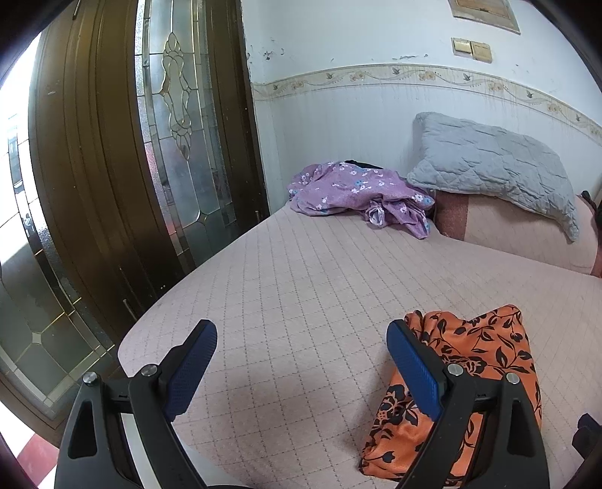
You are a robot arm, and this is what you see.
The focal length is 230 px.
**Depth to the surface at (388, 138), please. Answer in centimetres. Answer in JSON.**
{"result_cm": 84.1}

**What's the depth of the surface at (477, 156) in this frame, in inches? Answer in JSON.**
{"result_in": 18.4}

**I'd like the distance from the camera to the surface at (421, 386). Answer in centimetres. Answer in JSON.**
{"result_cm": 6.7}

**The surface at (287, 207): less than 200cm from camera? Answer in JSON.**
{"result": true}

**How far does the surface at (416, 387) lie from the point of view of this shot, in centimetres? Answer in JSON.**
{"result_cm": 7.1}

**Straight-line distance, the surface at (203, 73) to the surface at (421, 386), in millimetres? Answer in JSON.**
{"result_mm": 1147}

